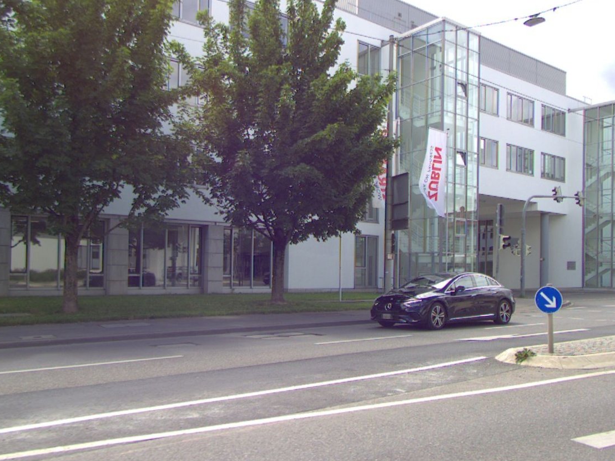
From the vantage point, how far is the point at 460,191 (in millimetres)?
31576

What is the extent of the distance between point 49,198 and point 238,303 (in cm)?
750

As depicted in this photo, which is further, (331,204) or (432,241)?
(432,241)

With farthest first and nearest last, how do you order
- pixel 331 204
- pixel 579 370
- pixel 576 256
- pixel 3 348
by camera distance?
pixel 576 256 → pixel 331 204 → pixel 3 348 → pixel 579 370

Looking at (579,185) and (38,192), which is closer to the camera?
(38,192)

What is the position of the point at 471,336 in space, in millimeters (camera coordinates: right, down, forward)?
(3613, 2275, 12467)

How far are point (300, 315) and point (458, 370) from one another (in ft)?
29.2

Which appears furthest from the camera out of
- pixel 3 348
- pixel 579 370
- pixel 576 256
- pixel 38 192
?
pixel 576 256

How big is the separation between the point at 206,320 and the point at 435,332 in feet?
19.8

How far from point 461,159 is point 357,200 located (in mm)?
14111

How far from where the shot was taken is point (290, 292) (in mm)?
25332

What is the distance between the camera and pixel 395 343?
1131cm

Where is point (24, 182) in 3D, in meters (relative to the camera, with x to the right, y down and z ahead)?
(-7.33, -1.20, 13.61)

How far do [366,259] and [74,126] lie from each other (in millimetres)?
22184

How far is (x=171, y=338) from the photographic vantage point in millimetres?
11942

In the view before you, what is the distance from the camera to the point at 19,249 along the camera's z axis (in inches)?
1009

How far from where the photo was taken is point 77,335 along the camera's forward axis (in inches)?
445

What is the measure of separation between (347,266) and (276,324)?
56.4ft

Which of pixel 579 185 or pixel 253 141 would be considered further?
pixel 579 185

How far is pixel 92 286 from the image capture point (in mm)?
22478

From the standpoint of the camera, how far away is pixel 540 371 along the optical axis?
26.9 ft

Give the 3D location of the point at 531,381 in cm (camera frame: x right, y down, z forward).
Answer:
(288, 189, 731)

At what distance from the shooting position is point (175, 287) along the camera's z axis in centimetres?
2500
